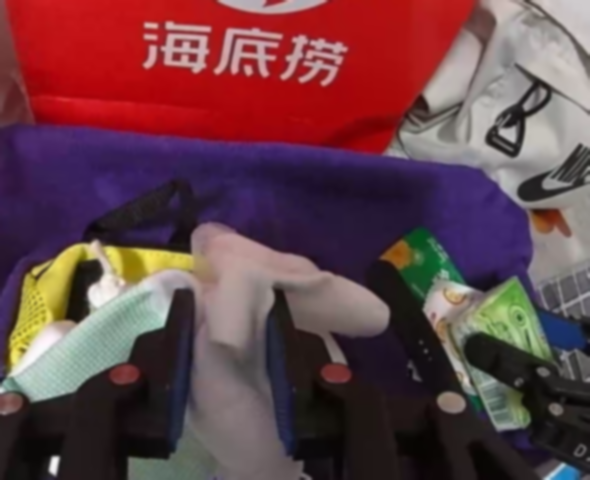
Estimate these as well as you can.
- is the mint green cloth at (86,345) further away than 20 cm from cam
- no
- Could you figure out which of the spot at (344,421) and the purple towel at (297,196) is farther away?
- Of the spot at (344,421) and the purple towel at (297,196), the one sitting further away is the purple towel at (297,196).
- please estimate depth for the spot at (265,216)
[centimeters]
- From the look of it, the spot at (265,216) is 22.2 cm from the camera.
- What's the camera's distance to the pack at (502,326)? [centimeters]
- The range from the camera to the pack at (502,326) is 18.6 cm.
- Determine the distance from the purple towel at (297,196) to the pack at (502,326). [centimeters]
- The Euclidean distance from the purple towel at (297,196) to the pack at (502,326) measures 14.4 cm.
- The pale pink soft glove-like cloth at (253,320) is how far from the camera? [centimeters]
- Looking through the camera, the pale pink soft glove-like cloth at (253,320) is about 10.5 cm away.
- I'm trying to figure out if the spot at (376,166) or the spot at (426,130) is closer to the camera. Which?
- Between the spot at (426,130) and the spot at (376,166), the nearer to the camera turns out to be the spot at (376,166).
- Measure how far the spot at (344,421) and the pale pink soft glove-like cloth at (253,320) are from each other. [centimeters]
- Measured in 3D, the distance from the spot at (344,421) to the pale pink soft glove-like cloth at (253,320) is 4.5 cm.
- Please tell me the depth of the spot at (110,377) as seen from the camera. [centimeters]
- From the viewpoint of this photo, the spot at (110,377) is 7.2 cm away.
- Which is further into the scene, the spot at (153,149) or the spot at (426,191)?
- Between the spot at (426,191) and the spot at (153,149), the one that lies farther from the camera is the spot at (426,191).
